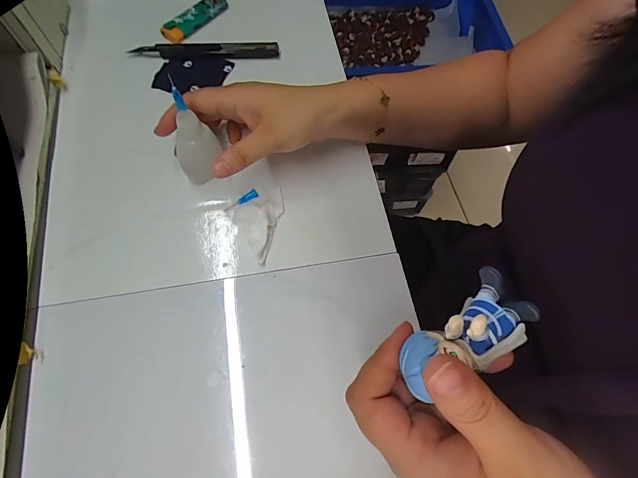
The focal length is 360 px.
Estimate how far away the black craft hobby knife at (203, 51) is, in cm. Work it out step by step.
Opposite edges: (127, 51), (280, 50)
Physical span across the view: about 15.6 cm
Span in pixels = sqrt((280 - 127)^2 + (51 - 50)^2) = 153 px
Depth = focal length * physical span / span in pixels = 360 * 15.6 / 153 = 36.7 cm
